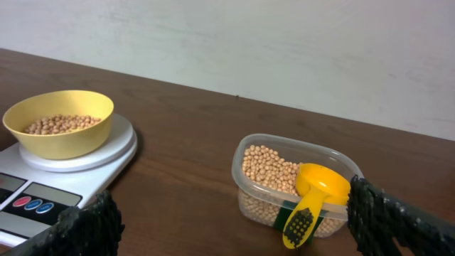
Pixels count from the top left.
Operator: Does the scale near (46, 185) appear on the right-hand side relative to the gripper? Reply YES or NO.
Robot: NO.
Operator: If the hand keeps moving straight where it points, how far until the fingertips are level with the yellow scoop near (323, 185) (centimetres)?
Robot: Approximately 15.1 cm.
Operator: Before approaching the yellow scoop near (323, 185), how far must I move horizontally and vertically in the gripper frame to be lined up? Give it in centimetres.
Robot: Aligning the claw with the yellow scoop near (323, 185) in gripper coordinates takes 11.7 cm to the right and 10.7 cm down.
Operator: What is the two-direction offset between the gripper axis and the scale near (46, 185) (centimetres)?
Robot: The in-plane displacement from the gripper axis to the scale near (46, 185) amounts to 20.8 cm to the left and 10.1 cm down.
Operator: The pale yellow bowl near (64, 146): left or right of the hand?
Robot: Left.
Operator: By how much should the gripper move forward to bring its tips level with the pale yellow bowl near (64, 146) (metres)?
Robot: Still 0.157 m.
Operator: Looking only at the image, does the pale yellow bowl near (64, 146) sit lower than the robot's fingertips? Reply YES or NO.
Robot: NO.
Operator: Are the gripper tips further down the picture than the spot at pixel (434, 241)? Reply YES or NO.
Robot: NO.
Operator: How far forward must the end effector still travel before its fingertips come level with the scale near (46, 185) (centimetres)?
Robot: Looks like 13.9 cm.
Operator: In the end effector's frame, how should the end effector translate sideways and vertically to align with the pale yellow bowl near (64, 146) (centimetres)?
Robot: Move 18.6 cm to the left and 5.8 cm down.
